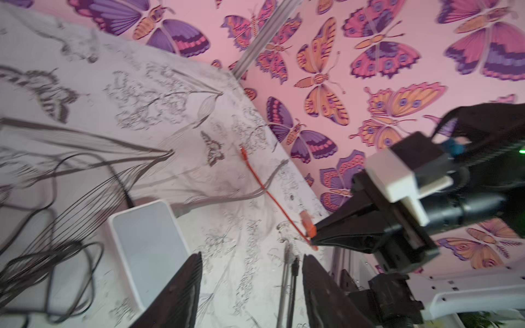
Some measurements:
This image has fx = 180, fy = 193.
Question: how far do the fingers have to go forward to get to the switch at column 151, row 244
Answer: 9.2 centimetres.

Question: left/right distance from the fingertips to the switch at column 151, row 244
Answer: 11.6 centimetres to the left, more or less.

